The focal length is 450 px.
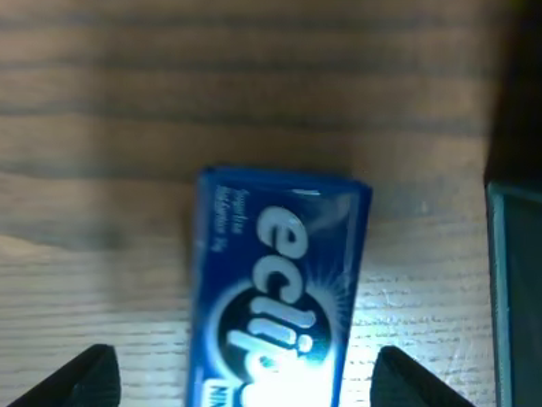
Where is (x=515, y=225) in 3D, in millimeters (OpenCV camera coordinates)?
(59, 5, 111)

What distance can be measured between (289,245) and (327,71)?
46mm

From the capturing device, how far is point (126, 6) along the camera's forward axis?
10.9 cm

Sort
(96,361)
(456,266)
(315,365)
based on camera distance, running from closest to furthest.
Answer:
(96,361)
(315,365)
(456,266)

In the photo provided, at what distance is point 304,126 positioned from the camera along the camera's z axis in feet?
0.380

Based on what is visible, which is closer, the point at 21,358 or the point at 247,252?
the point at 247,252

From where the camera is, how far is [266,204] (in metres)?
0.096

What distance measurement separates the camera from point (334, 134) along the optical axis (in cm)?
11.6

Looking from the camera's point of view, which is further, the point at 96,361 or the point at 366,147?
the point at 366,147

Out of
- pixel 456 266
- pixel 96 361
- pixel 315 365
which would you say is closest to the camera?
pixel 96 361

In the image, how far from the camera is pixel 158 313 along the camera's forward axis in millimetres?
124

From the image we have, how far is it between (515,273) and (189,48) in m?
0.098

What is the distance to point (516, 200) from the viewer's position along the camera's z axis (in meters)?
0.109

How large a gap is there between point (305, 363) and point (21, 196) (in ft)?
0.285

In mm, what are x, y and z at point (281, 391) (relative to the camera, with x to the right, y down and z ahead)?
(2, 44, 104)

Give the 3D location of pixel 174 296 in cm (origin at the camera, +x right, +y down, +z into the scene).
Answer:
(-2.7, 2.6, 12.3)

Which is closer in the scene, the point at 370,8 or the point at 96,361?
the point at 96,361

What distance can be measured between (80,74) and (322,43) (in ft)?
0.204

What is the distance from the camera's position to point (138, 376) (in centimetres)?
12.8

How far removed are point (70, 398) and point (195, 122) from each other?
71mm

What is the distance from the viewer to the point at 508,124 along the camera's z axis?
0.117m

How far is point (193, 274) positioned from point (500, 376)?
9.1cm

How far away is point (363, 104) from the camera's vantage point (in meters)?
0.115
